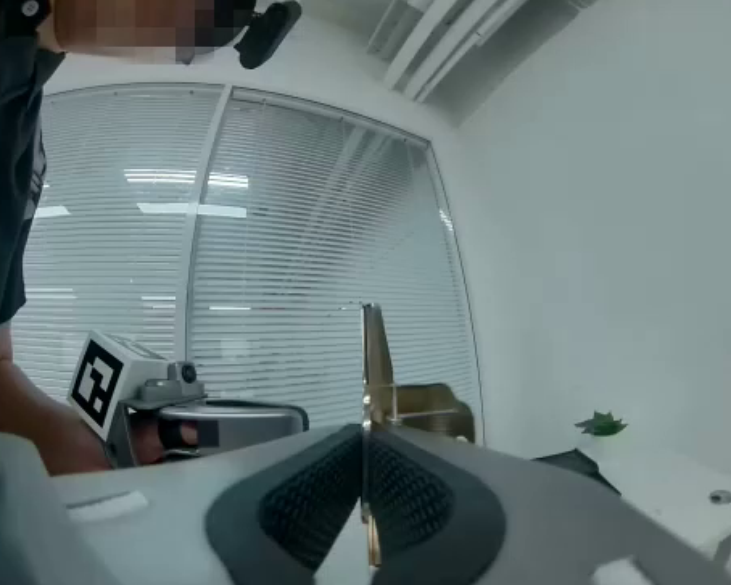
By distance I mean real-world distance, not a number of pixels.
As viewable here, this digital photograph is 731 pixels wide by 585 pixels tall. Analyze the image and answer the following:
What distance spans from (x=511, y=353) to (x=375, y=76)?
1841 mm

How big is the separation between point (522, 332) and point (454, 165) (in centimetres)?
104.7

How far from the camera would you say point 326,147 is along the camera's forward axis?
0.987 m

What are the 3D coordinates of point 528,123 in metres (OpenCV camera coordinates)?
(0.893, -0.935, 1.042)

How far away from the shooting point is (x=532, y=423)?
37.05 inches

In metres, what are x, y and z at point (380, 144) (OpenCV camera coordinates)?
(0.079, -0.765, 1.152)

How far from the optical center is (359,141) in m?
1.089

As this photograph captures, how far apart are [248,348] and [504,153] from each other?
1593 mm

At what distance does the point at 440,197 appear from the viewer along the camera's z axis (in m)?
1.231

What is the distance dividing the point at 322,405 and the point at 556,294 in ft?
3.602

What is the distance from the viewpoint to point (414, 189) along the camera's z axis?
116.3 centimetres

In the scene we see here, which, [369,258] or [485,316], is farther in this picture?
[485,316]

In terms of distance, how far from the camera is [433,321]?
99.6 cm

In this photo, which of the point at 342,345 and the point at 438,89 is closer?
the point at 342,345

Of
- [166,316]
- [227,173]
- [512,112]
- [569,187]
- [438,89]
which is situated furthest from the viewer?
[438,89]

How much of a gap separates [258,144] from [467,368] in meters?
1.295

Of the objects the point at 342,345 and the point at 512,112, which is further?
the point at 512,112

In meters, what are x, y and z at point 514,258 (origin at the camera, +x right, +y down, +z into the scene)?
(0.778, -0.181, 1.159)

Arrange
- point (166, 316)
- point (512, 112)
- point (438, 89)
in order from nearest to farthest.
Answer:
1. point (166, 316)
2. point (512, 112)
3. point (438, 89)

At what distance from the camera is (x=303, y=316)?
2.500 feet

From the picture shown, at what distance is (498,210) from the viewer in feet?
4.096

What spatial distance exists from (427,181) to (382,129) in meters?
0.374

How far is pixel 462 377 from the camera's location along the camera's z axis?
3.257ft
